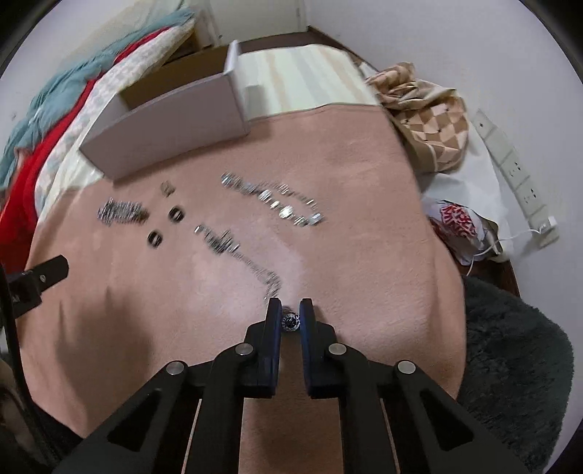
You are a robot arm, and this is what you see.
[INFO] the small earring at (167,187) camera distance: 18.1 centimetres
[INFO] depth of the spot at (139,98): 20.4 centimetres
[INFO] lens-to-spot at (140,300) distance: 14.4 centimetres
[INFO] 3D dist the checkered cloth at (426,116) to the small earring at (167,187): 69.4 centimetres
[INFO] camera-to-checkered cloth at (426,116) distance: 49.4 centimetres
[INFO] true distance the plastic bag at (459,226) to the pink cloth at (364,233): 45.7 centimetres
